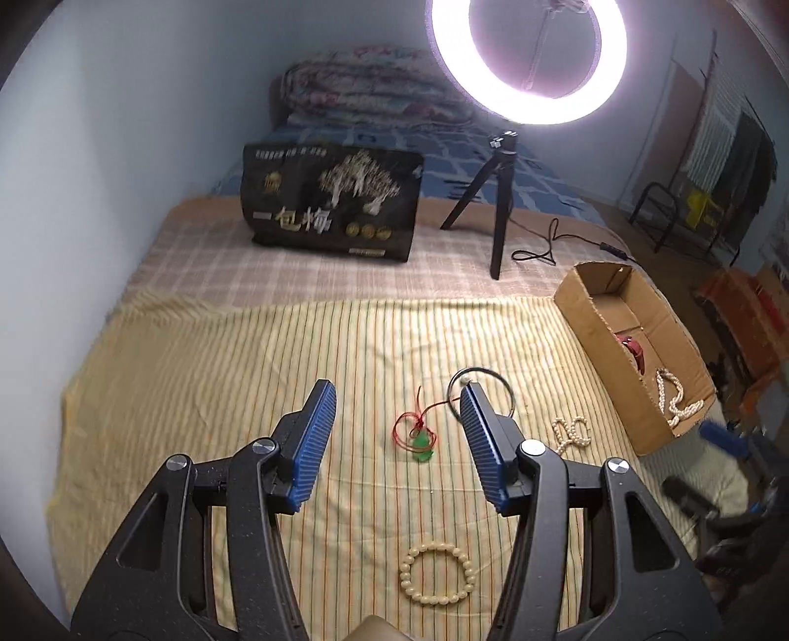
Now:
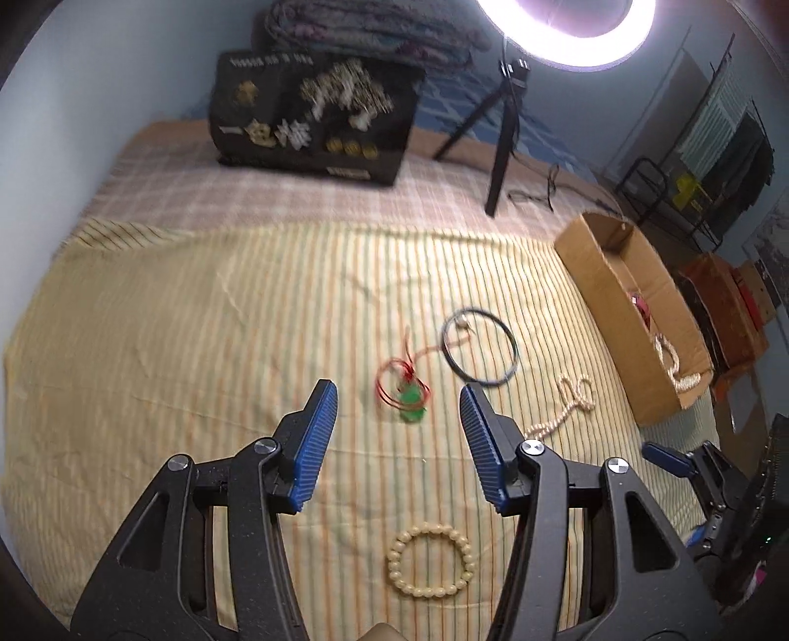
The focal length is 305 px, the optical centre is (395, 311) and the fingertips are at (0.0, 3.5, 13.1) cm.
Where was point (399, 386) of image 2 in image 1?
[411, 434]
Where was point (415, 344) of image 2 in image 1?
[425, 401]
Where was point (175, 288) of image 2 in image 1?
[227, 354]
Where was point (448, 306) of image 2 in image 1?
[453, 367]
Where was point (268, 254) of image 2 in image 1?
[303, 327]
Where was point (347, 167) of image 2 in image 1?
[365, 248]
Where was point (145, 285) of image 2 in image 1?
[199, 350]
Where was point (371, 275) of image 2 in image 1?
[388, 344]
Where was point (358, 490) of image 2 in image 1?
[378, 514]
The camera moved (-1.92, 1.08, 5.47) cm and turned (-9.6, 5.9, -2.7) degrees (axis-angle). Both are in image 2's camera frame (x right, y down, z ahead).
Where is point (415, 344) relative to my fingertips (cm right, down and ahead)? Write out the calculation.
Same point in image 1: (425, 401)
Lens distortion: small
Corrected for the turn = (425, 401) rotated by (9.6, -5.9, 2.7) degrees = (390, 348)
Disparity in x = 390 − 415 = -25 px
Pixels from centre = 390 − 395 = -5 px
Depth = (focal length × move right − pixels from centre × move ahead) ÷ disparity = (305 × (-1.92) − (-5) × 5.47) ÷ (-25) = (-585.6 − (-27.35)) ÷ (-25) = -558.25 ÷ (-25) = 22.3 cm
Right of the camera = (x − centre x) × depth ÷ focal length = (415 − 395) × 22.3 ÷ 305 = 1.5 cm
Down from the camera = (y − centre y) × depth ÷ focal length = (344 − 311) × 22.3 ÷ 305 = 2.4 cm
From the fingertips = (right, down, depth) − fingertips = (1.5, 2.4, 22.3) − (0.0, 3.5, 13.1) = (1.5, -1.1, 9.2) cm
Between the fingers? no
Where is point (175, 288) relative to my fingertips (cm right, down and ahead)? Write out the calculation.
Same point in image 1: (227, 354)
Lens distortion: too large to triangulate
Depth by eye ≈ 20.2 cm
Right of the camera ≈ -18.0 cm
Down from the camera ≈ -1.9 cm
From the fingertips = (right, down, depth) − fingertips = (-18.0, -1.9, 20.2) − (0.0, 3.5, 13.1) = (-18.0, -5.4, 7.1) cm
Between the fingers? no
